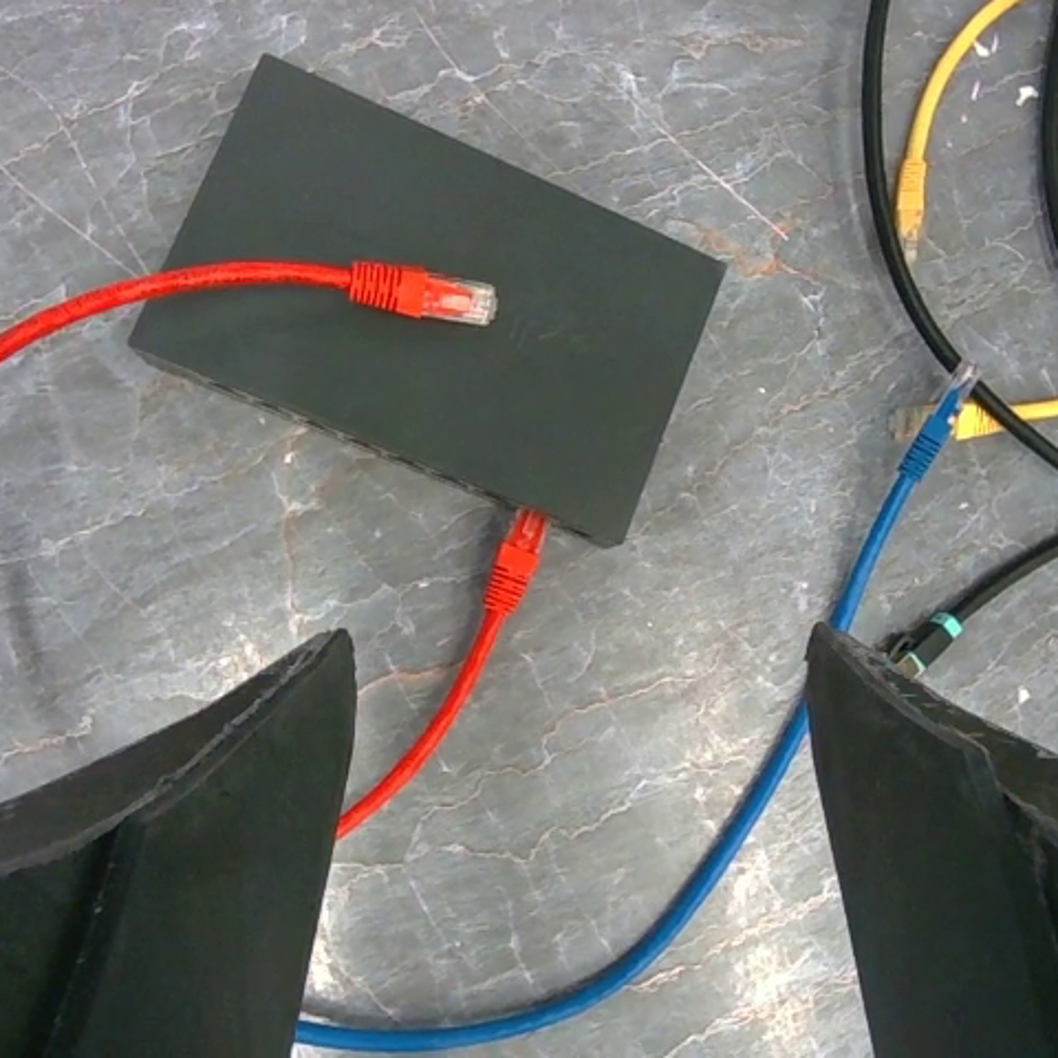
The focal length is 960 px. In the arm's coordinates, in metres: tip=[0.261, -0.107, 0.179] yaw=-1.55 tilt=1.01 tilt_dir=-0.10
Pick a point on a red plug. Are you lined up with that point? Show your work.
Red plug: pixel (395, 287)
Spot straight below the gripper: (497, 647)
Gap right in the image ≈ -0.034 m
Gap up in the image ≈ 0.105 m
Image right, in the arm's axes = (cos(yaw), sin(yaw)) = (cos(-1.55), sin(-1.55)) = (0.021, -1.000)
Image up, in the arm's axes = (-sin(yaw), cos(yaw)) = (1.000, 0.021)
Move = gap right · image right + gap up · image up = -0.034 · (0.021, -1.000) + 0.105 · (1.000, 0.021) = (0.104, 0.036) m
Target = tip + move = (0.261, -0.107) + (0.104, 0.036) = (0.365, -0.071) m
Distance to move = √(0.104² + 0.036²) = 0.110 m
Lined up (within 0.02 m)? 0.110 ≥ 0.02, so no
